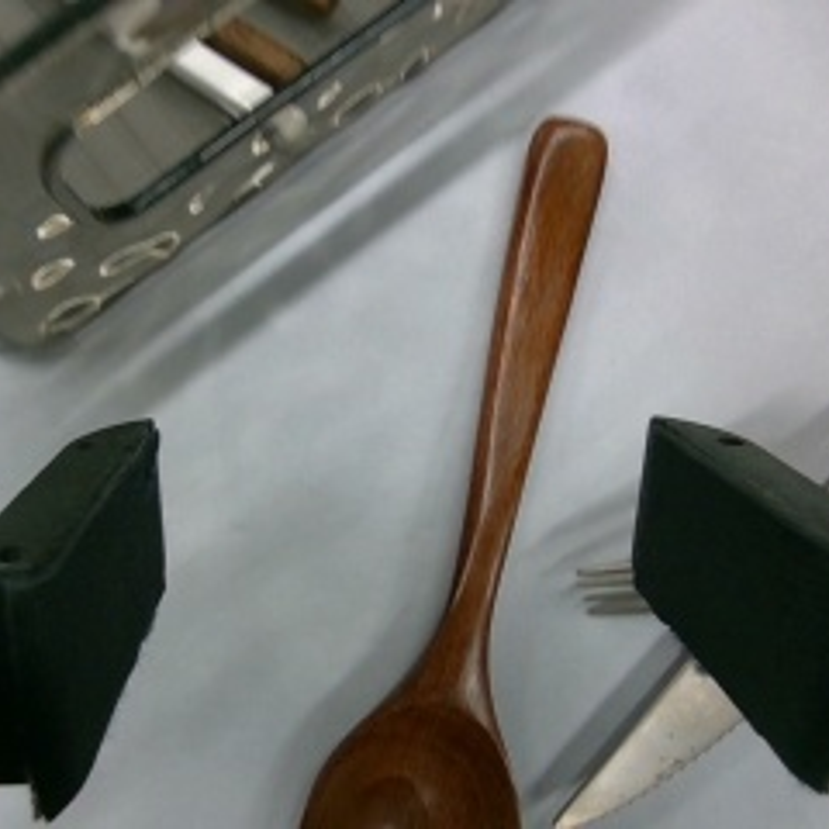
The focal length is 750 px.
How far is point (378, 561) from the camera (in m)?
0.15
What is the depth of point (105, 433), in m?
0.10
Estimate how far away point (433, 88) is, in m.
0.16
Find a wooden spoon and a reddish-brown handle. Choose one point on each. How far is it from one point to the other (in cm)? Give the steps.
Wooden spoon: at (416, 772), depth: about 14.1 cm
Reddish-brown handle: at (554, 208), depth: about 15.2 cm
Difference in the image plane: about 11.3 cm
Depth difference = 15.2 - 14.1 = 1.1 cm
Total distance = sqrt(difference in the image plane^2 + depth difference^2) = sqrt(11.3^2 + 1.1^2) = 11.4 cm
